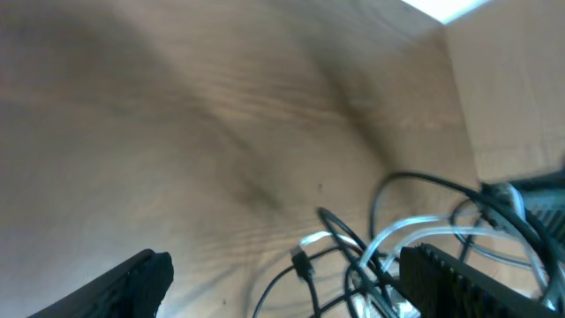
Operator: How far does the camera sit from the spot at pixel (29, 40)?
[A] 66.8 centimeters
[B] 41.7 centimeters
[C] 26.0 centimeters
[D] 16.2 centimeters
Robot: C
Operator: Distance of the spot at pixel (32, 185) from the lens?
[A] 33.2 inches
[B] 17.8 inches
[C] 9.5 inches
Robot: C
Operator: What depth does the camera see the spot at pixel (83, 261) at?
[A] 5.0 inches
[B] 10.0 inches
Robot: B
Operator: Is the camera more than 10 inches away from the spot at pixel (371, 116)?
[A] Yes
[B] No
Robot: A
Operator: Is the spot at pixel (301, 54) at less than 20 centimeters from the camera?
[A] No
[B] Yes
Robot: A
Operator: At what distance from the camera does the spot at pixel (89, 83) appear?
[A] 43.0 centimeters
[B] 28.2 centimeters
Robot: B
